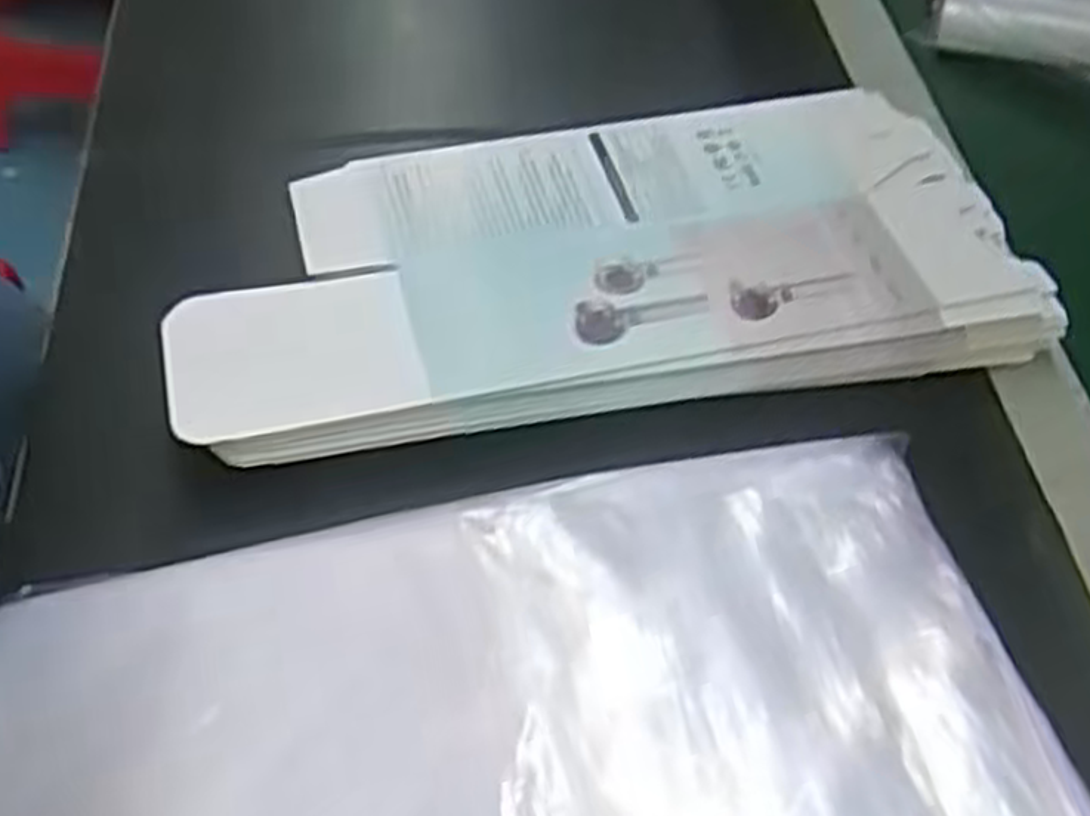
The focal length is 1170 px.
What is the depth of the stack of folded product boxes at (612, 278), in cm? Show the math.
Edges: (163, 393), (1050, 278)
True size: about 29.1 cm
Apparent size = sqrt((1050 - 163)^2 + (393 - 278)^2) = 894 px
Distance = focal length * true size / apparent size = 1170 * 29.1 / 894 = 38.1 cm
